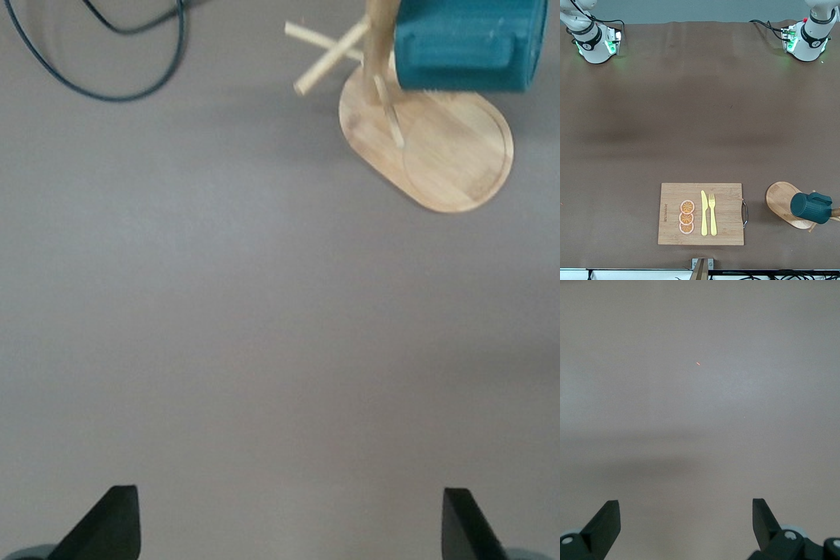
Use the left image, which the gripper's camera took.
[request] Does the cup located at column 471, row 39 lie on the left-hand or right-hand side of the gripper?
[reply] Should be right.
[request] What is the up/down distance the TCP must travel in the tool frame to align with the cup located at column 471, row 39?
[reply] Shift 24.7 cm up to line up.
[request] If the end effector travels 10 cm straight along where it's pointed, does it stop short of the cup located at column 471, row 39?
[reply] Yes
